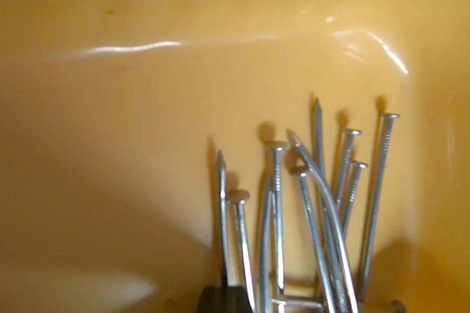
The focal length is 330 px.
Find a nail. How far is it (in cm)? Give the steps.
Position in the image: (387, 117)
Endpoints: (358, 288), (390, 113)
Size in the image = √((390 - 358)² + (288 - 113)²) = 178 px
Actual size ≈ 6.5 cm
Depth = focal length × actual size / size in the image = 330 × 6.5 / 178 = 12.1 cm
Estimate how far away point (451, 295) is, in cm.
12.7
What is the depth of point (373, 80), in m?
0.123
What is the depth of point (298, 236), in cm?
11.1
